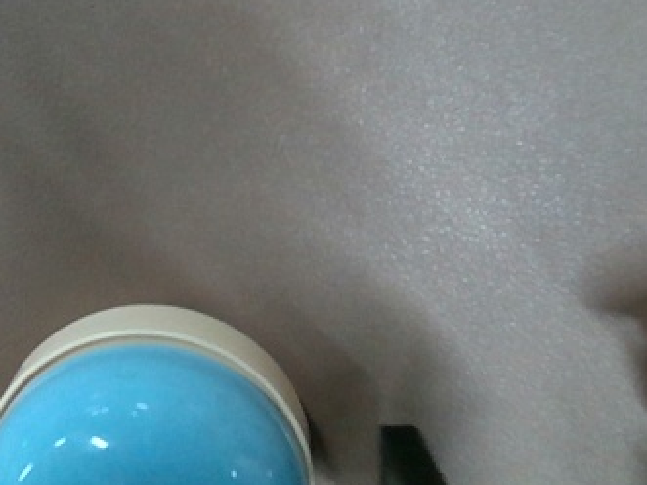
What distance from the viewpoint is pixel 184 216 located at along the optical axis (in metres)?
0.142

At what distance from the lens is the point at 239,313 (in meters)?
0.148

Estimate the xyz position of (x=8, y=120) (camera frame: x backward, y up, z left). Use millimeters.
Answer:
(-134, 23, 59)

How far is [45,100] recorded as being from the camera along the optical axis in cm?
13.4

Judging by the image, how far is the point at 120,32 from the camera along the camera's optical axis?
13.2 centimetres

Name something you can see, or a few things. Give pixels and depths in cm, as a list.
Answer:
- blue bell [145, 472]: 11.7 cm

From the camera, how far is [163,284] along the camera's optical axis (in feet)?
0.475

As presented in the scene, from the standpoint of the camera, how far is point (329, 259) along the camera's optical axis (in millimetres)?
147

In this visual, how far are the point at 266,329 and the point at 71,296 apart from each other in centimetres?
3.8

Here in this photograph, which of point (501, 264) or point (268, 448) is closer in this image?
point (268, 448)

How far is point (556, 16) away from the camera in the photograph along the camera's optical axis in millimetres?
141

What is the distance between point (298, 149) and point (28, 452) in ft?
0.229

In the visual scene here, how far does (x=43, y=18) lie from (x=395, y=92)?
66 millimetres

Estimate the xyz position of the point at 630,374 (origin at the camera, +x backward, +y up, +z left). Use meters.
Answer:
(-0.159, -0.025, -0.059)

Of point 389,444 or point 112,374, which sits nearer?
point 112,374

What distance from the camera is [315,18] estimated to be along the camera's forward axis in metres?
0.136

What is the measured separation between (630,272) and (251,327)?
0.240 feet
